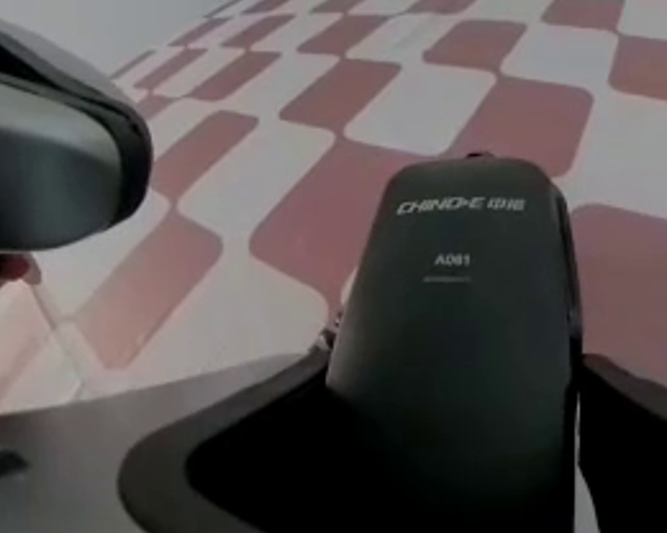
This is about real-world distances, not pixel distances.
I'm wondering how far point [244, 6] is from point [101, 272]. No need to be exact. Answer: 0.46 m.
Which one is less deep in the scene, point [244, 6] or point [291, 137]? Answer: Point [291, 137].
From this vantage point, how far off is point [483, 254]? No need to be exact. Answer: 0.09 m.
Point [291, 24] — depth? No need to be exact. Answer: 0.38 m.
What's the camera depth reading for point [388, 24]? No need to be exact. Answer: 0.31 m.
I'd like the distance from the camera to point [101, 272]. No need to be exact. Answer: 0.23 m.
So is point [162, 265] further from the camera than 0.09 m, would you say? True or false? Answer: True.
